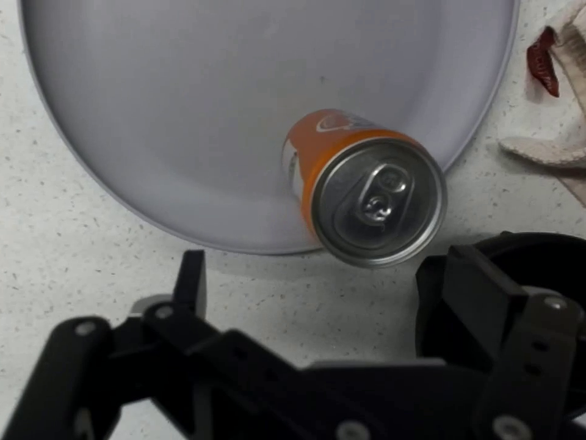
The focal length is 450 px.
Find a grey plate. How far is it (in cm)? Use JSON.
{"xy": [179, 81], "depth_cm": 26.1}
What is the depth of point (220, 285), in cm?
30.2
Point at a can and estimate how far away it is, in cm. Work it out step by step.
Pixel: (364, 173)
Opposite edges: (334, 254), (384, 127)
Size in pixels = √((384 − 334)² + (254 − 127)²) = 136 px
Physical size ≈ 5.3 cm
Depth = focal length × physical size ÷ size in pixels = 450 × 5.3 ÷ 136 = 17.5 cm
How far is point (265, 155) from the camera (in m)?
0.27
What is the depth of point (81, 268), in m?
0.30
